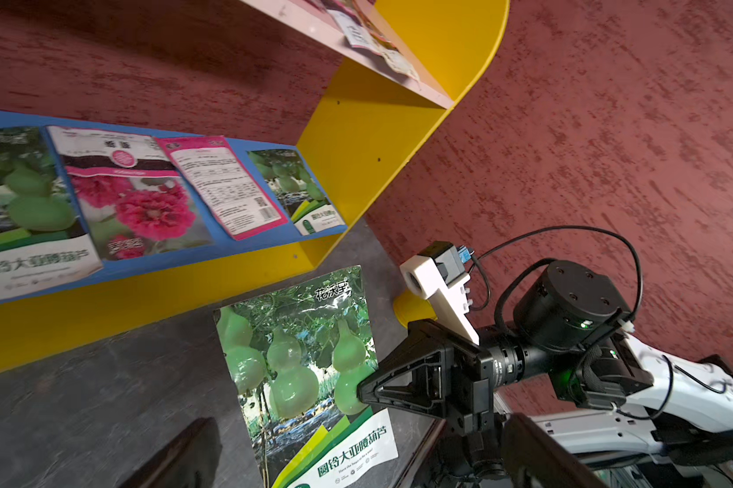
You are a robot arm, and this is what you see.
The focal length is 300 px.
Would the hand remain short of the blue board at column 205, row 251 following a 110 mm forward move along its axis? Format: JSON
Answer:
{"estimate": true}
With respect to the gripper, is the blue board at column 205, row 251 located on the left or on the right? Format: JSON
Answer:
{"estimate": "left"}
